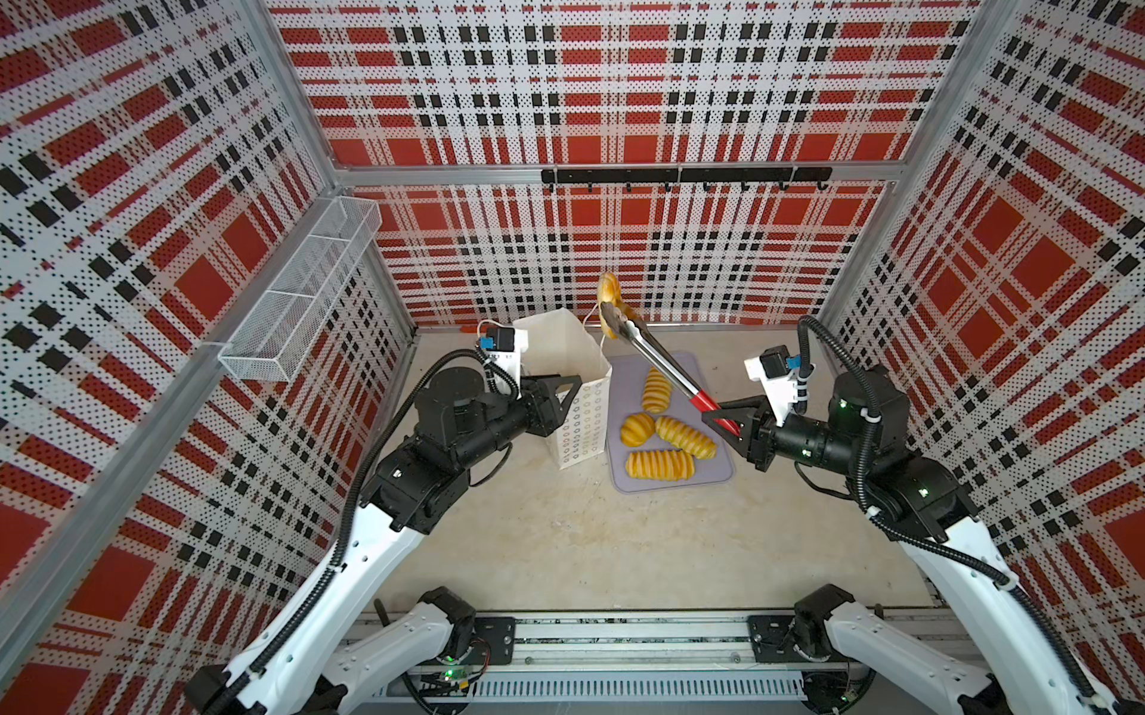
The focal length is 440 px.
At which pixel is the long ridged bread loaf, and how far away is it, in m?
(685, 438), 0.953 m
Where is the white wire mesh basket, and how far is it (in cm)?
(273, 341), 69.6 cm
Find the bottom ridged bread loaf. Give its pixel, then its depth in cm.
(644, 465), 91.9 cm
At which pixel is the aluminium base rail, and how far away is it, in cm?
(554, 658), 74.1 cm
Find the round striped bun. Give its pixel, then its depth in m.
(637, 428), 0.978 m
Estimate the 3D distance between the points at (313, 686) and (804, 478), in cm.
57.0
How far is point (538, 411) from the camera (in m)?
0.542
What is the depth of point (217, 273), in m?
0.656
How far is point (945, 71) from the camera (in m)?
0.789
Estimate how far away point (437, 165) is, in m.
0.909
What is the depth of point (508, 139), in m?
0.876
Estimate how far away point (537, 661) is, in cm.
74.2
